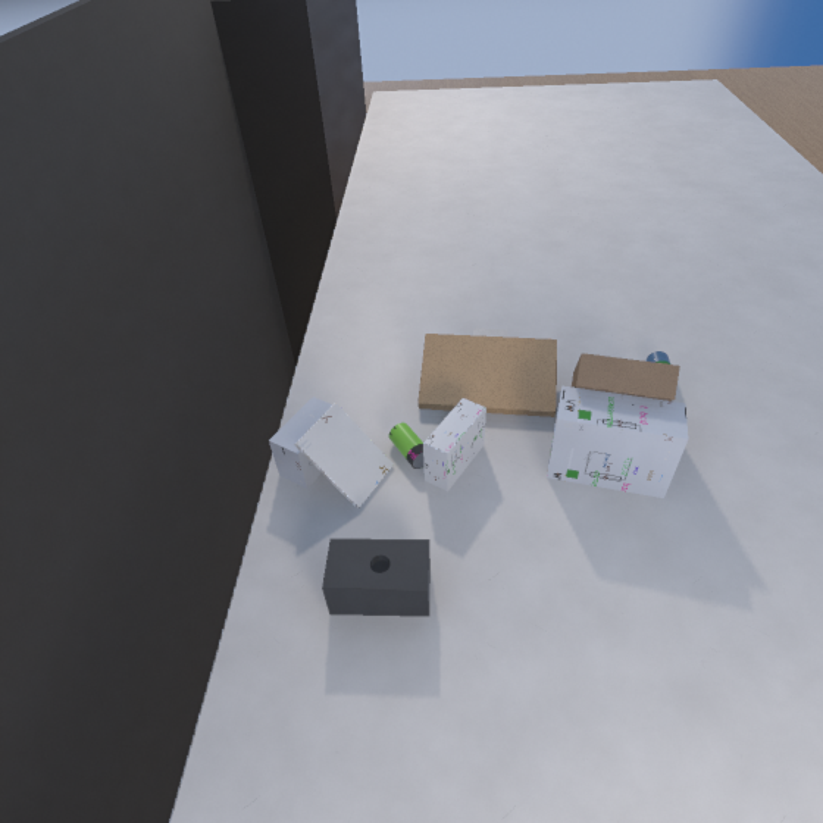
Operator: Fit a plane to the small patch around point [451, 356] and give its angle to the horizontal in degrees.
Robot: 24
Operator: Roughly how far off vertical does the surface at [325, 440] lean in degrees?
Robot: 48
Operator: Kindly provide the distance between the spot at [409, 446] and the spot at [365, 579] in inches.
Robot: 6.9
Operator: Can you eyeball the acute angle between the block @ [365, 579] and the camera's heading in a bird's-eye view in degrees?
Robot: 85
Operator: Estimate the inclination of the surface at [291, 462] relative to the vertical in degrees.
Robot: 0
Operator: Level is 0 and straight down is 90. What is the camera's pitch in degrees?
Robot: 44
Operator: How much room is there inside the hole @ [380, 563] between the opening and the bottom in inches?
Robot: 0.4
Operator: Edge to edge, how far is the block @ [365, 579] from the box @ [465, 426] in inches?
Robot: 3.5
